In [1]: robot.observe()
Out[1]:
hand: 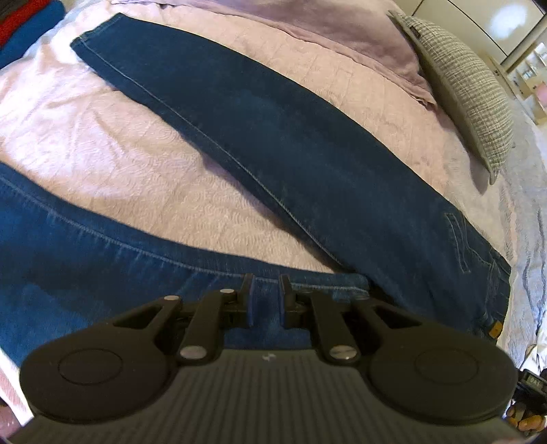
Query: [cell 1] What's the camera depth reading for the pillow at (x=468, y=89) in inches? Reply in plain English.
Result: Roughly 13.8 inches from the viewpoint.
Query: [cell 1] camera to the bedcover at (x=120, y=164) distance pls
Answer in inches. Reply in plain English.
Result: Around 9.5 inches.
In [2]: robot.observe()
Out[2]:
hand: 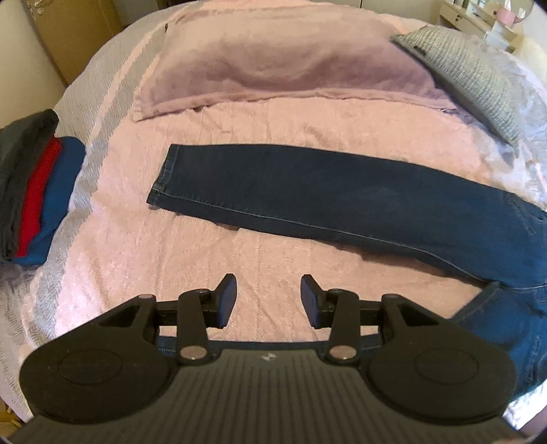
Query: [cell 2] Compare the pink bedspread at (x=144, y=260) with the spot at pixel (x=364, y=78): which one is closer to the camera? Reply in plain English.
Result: The pink bedspread at (x=144, y=260) is closer.
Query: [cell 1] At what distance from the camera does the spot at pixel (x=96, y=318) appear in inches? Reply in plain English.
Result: Around 6.5 inches.
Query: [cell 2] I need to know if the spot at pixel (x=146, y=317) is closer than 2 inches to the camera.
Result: nope
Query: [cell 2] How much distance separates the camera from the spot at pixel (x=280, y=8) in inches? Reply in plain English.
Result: The spot at pixel (x=280, y=8) sits about 21.4 inches away.
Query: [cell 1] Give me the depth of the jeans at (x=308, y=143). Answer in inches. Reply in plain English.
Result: Looks like 11.8 inches.
